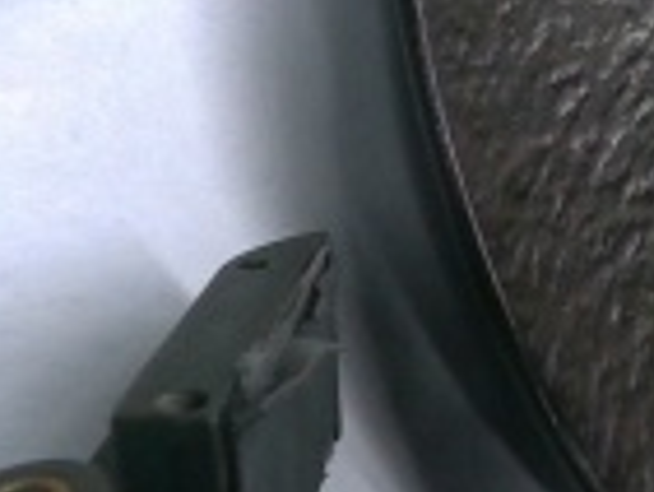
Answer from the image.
(1) What depth would a depth sensor at the camera report for pixel (586,475) (cm)?
Solution: 11.2
(2) Let me check the distance from pixel (192,457) to pixel (308,90). Report lengths in cm.
Solution: 6.9
(3) Please tell me the depth of pixel (345,48) as seen from the camera. Report lengths in cm.
Solution: 13.3
(4) What's the depth of pixel (262,20) in this frame (cm)?
Solution: 12.6
(5) What distance separates pixel (308,90) from the camera (cm)?
Solution: 12.8
(6) What depth does the camera see pixel (48,299) at (cm)?
Solution: 10.5
(7) Find the depth of pixel (192,457). Report lengths in cm.
Solution: 6.9
(8) Is pixel (391,220) more than 22 centimetres from where the picture was taken?
Solution: no
